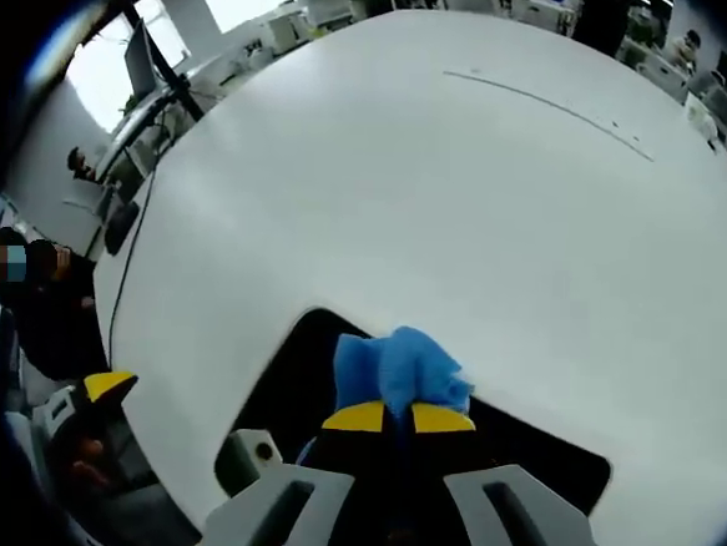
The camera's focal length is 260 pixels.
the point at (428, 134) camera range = 8.5 inches
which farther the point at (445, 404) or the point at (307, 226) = The point at (307, 226)
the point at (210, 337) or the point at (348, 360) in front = The point at (348, 360)
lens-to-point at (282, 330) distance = 6.6 inches
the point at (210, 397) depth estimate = 6.3 inches
